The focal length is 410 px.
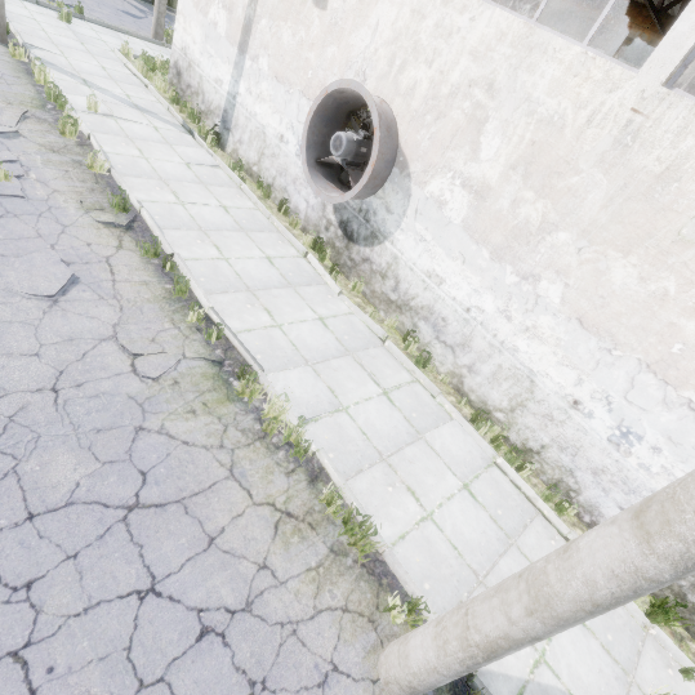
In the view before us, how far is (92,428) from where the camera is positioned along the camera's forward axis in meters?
4.63

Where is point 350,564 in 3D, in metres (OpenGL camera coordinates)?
(0.03, -2.52, -4.71)

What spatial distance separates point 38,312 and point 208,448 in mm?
2949

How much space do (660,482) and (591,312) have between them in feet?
8.86

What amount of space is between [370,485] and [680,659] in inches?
194

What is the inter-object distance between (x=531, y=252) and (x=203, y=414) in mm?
5641

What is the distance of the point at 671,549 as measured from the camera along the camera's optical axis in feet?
6.89

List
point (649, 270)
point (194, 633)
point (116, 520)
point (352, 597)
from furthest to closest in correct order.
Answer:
1. point (649, 270)
2. point (352, 597)
3. point (116, 520)
4. point (194, 633)

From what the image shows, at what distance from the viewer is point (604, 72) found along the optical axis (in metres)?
5.75

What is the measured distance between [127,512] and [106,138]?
30.6 ft

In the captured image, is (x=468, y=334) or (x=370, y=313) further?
(x=370, y=313)

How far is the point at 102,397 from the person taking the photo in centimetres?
496

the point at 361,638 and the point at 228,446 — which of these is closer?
the point at 361,638

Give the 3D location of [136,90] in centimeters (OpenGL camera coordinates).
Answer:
(-649, 784, -1291)

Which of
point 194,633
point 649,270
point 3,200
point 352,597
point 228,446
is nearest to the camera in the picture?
point 194,633

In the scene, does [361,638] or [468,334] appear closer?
[361,638]

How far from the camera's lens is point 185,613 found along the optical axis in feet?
12.2

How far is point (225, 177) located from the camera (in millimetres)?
11042

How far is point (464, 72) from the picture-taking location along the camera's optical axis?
278 inches

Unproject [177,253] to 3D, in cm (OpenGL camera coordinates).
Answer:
(-306, 167, -746)

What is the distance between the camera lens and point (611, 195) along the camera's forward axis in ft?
19.4

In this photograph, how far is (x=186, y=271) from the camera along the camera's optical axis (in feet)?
23.7

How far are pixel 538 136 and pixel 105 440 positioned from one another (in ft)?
24.0
